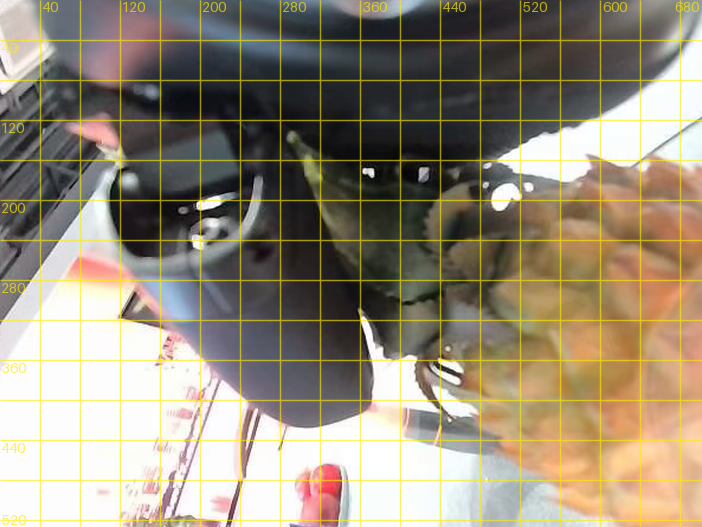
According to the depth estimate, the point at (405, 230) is 0.082 m from the camera.
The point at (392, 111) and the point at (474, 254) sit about 0.041 m from each other.
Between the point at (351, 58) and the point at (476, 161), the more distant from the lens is the point at (476, 161).
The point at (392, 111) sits 0.054 m from the camera.
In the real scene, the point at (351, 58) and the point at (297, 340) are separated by 0.047 m, point to point.
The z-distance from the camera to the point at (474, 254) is 0.081 m.
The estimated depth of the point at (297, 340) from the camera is 0.068 m.
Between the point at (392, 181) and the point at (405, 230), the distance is 0.011 m.
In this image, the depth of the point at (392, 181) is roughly 0.078 m.
